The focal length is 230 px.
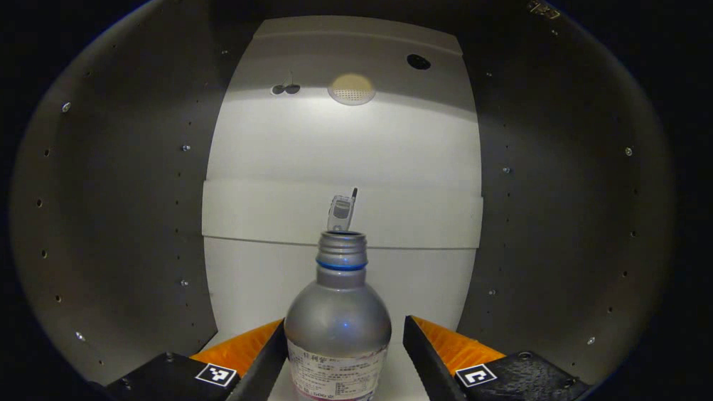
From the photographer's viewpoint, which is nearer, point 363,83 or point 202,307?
point 202,307

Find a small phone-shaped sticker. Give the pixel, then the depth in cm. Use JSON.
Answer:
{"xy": [341, 212], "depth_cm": 22.4}

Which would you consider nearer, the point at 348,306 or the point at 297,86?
the point at 348,306

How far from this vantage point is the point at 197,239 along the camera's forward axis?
8.20 inches

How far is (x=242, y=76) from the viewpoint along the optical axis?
0.24 metres

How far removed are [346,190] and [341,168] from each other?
2.7 centimetres

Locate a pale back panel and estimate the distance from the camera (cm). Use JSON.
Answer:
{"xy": [341, 141], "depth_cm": 24.2}

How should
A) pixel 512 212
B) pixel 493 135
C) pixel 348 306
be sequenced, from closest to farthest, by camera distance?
pixel 348 306 < pixel 512 212 < pixel 493 135

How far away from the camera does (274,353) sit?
0.303 feet

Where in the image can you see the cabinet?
[115, 198]

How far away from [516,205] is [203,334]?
392 millimetres

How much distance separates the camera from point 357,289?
3.99 inches

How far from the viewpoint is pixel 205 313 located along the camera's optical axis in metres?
0.20

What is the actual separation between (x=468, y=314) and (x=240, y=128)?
37.8 cm

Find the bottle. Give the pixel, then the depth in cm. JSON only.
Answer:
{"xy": [337, 340], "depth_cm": 8.3}

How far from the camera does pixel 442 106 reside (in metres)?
0.26

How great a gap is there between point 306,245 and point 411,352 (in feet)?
0.51

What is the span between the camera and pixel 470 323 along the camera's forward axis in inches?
8.48

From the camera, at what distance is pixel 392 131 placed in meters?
0.25

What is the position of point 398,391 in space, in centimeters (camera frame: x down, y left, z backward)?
(21.1, -4.4, -14.5)

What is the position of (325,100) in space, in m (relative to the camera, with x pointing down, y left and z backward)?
(-0.136, 0.035, -0.247)
